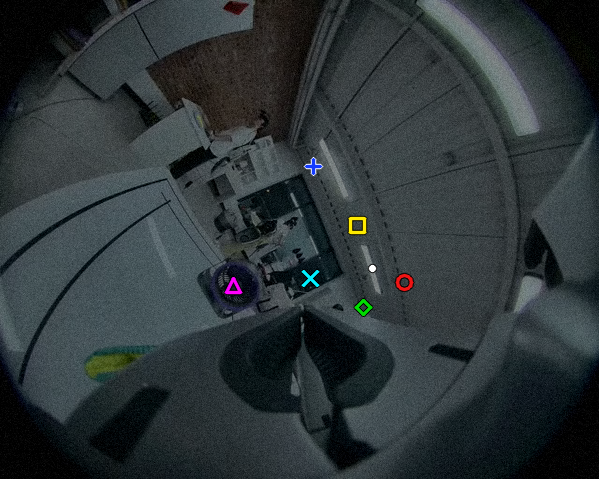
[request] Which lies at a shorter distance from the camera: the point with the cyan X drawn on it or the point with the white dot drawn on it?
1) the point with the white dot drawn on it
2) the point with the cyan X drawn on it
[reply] 1)
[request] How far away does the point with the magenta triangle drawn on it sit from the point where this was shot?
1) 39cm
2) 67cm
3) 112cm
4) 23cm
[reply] 1)
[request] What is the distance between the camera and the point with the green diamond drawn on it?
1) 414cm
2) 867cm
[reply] 1)
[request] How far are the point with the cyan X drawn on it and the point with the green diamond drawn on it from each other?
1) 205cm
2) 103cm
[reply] 1)
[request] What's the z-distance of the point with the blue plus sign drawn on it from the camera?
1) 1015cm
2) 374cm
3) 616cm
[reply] 2)
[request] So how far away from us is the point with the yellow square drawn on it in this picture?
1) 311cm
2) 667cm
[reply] 1)
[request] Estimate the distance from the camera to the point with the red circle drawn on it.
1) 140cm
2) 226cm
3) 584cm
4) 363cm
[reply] 2)
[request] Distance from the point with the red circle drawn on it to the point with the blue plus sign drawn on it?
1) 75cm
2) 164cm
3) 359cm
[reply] 3)
